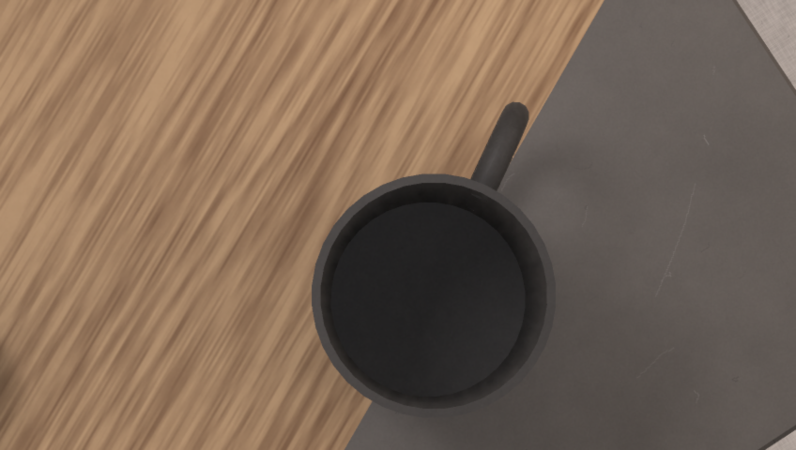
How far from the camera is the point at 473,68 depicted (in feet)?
2.394

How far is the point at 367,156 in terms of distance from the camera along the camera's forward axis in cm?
72.8

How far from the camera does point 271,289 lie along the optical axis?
725 mm

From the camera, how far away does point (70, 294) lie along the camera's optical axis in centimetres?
72.4

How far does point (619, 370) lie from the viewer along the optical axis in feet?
2.374

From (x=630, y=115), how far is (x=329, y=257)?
158 millimetres

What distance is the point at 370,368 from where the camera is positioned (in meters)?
0.719

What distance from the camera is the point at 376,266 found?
28.39 inches

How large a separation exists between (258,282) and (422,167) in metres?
0.079

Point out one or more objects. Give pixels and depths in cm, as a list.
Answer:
- mug [436, 288]: 72.1 cm

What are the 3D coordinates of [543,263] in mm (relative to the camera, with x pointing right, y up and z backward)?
(49, -13, -618)

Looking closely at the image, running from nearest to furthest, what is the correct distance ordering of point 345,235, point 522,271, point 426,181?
point 426,181, point 345,235, point 522,271

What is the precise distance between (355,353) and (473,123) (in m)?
0.103

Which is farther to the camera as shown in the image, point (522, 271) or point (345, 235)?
point (522, 271)

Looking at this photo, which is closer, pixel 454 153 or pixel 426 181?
pixel 426 181

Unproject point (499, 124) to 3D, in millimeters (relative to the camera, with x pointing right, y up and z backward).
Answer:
(36, 35, -641)

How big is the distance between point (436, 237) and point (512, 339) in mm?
50

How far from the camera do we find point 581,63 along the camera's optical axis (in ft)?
2.395
